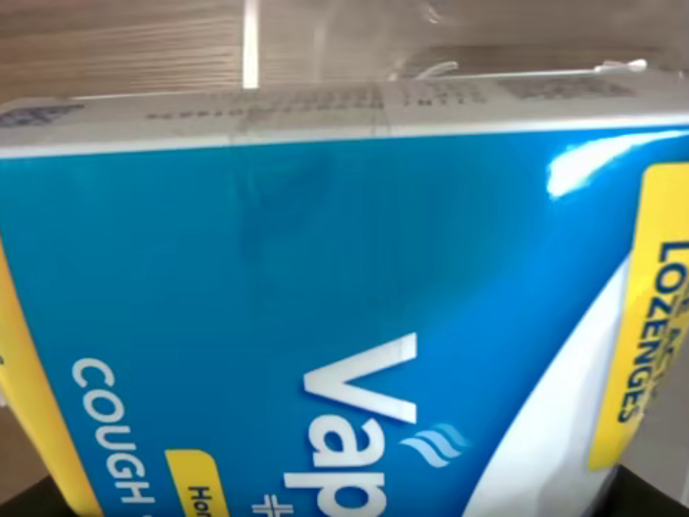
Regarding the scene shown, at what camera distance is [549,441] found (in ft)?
0.174

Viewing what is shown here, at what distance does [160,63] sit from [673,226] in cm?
26.4

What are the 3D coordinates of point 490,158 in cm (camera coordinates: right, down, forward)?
(1.2, -0.9, 3.9)

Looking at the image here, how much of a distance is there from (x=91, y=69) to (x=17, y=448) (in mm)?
287

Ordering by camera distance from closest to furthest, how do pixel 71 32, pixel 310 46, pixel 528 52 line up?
pixel 528 52 < pixel 310 46 < pixel 71 32

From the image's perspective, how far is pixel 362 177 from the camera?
0.041 meters

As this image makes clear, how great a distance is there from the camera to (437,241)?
4.2 centimetres

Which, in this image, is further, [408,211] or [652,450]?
[652,450]

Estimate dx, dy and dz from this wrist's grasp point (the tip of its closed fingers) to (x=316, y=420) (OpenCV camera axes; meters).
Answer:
(-0.005, -0.017, -0.044)

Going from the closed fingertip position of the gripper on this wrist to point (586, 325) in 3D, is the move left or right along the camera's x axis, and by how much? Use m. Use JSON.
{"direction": "right", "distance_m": 0.022}

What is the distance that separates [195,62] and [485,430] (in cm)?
24.3

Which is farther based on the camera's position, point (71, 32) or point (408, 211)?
point (71, 32)

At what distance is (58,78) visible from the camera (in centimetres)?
27.8

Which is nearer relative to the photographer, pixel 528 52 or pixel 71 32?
pixel 528 52

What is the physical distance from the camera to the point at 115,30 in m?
0.257

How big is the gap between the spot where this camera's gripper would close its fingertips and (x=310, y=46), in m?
0.182

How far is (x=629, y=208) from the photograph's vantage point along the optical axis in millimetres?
41

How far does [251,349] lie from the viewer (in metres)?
0.048

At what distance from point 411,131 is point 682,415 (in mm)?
214

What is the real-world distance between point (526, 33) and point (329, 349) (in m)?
0.184

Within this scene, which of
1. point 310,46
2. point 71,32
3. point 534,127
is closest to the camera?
point 534,127

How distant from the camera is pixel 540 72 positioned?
0.603ft

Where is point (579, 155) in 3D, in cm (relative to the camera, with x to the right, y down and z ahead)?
(2.0, -0.9, 3.9)

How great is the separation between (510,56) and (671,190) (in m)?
0.170

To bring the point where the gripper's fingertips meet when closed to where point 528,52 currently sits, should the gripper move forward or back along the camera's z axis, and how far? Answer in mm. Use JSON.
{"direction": "forward", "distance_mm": 89}

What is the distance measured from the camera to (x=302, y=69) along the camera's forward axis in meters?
0.221

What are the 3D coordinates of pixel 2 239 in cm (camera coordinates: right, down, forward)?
(-3.3, -0.2, 4.5)
